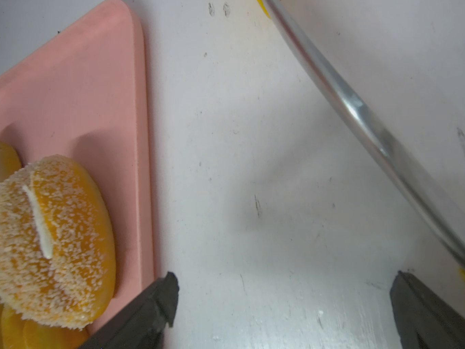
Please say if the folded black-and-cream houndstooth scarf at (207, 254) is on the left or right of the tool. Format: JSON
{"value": null}
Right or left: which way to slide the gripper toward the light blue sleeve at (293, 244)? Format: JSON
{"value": null}
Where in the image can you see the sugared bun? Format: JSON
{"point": [44, 241]}
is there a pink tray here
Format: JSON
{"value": true}
